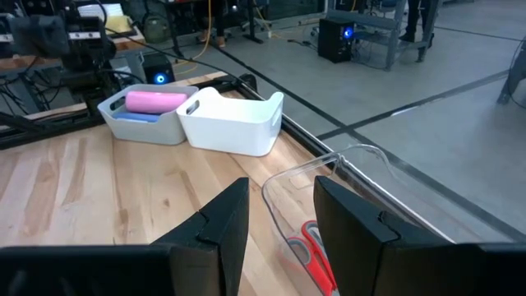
Can you see if the white bin seen at (x=233, y=126) is left of the fingertips?
Options: Yes | No
Yes
